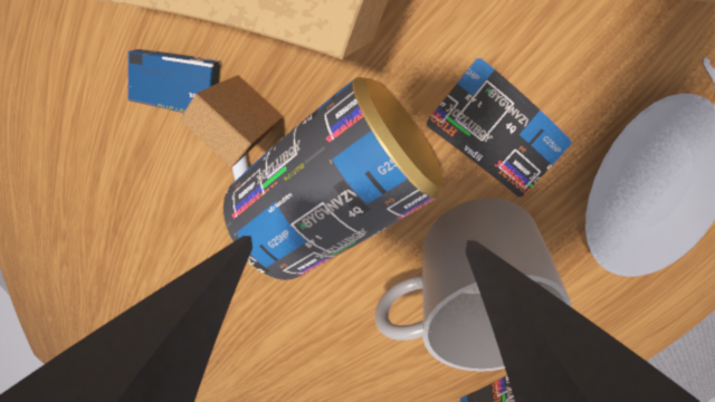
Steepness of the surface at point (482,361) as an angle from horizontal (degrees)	90
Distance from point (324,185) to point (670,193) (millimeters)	265
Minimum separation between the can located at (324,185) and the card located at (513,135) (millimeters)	7
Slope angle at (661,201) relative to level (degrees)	0
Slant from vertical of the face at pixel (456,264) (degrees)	0
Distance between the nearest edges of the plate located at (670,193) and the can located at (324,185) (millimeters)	102
